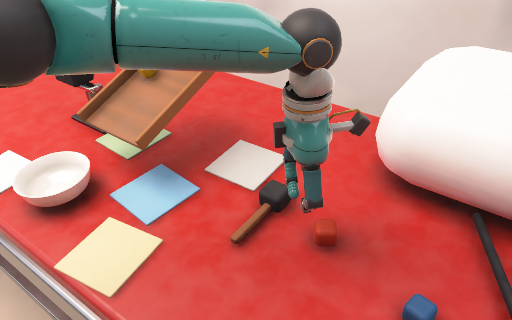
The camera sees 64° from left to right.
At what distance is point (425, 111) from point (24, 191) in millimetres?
700

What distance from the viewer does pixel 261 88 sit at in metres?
1.069

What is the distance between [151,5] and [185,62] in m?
0.060

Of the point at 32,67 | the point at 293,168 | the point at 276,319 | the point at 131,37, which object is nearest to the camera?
the point at 32,67

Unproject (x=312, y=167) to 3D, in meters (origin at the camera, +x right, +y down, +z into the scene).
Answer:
(0.070, 0.009, 0.510)

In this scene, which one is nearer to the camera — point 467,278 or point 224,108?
point 467,278

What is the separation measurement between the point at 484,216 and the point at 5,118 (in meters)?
1.064

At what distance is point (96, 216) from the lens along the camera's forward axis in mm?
721

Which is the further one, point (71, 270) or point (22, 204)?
point (22, 204)

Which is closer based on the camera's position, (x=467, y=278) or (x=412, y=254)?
(x=467, y=278)

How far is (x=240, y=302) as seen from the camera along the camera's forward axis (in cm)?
57.0

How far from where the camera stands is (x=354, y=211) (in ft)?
2.291

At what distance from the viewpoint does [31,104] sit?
1065mm

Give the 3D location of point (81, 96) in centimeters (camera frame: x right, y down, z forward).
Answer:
(-45.9, -16.7, 108.6)

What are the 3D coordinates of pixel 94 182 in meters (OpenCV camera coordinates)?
(-0.312, 0.043, 0.797)

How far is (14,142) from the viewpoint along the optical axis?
0.925 m

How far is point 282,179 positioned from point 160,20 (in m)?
0.446

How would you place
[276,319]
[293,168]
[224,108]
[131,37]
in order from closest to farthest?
1. [131,37]
2. [276,319]
3. [293,168]
4. [224,108]

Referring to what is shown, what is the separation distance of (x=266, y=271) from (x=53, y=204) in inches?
15.43

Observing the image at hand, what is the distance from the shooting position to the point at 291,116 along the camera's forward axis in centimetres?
48.7

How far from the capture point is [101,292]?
590mm

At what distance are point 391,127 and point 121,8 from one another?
1.503 ft

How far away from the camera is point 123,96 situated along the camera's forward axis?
79.2cm
